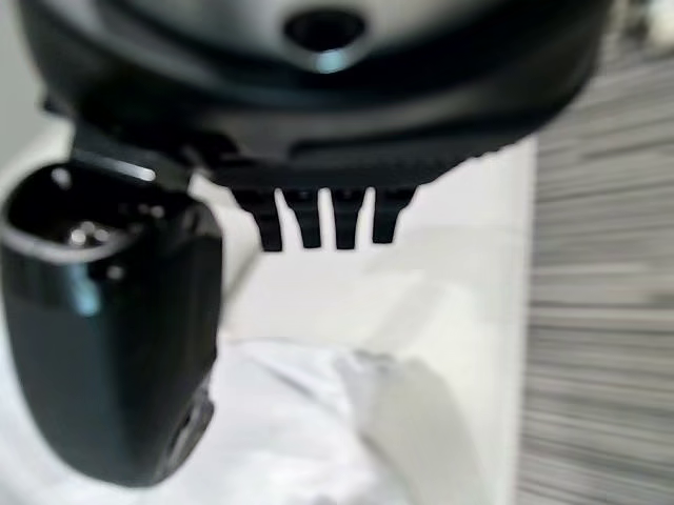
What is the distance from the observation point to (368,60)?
43 mm

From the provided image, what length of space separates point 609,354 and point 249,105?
0.737 metres

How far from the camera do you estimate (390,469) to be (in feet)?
0.868

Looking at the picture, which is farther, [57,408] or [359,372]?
[359,372]

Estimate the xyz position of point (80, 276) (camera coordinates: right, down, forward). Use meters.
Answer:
(-0.041, 0.002, 0.051)

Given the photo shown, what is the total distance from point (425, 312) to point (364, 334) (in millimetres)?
68

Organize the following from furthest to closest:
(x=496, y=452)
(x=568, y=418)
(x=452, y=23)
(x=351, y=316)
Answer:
1. (x=568, y=418)
2. (x=351, y=316)
3. (x=496, y=452)
4. (x=452, y=23)

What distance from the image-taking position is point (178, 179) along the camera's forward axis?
0.062m

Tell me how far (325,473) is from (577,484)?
48.0 cm

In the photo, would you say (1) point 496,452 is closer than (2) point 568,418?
Yes

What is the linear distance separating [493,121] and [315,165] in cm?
3.2

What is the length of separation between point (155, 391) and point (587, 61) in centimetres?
9.9

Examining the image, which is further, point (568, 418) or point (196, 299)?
point (568, 418)

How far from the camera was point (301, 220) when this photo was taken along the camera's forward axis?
0.472 feet

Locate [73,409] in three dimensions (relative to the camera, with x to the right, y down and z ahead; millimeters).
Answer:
(-53, 30, 64)

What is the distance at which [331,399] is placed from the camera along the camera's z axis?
312mm

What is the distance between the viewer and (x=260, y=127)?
0.168ft

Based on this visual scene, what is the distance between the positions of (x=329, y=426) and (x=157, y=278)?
279 mm

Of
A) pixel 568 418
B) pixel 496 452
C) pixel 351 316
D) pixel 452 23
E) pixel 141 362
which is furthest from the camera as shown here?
pixel 568 418

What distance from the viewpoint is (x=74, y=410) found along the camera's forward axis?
0.064 metres

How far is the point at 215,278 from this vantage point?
0.079m

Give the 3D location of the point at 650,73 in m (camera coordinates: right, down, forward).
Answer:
(0.815, -0.494, 0.806)

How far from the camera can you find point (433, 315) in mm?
319
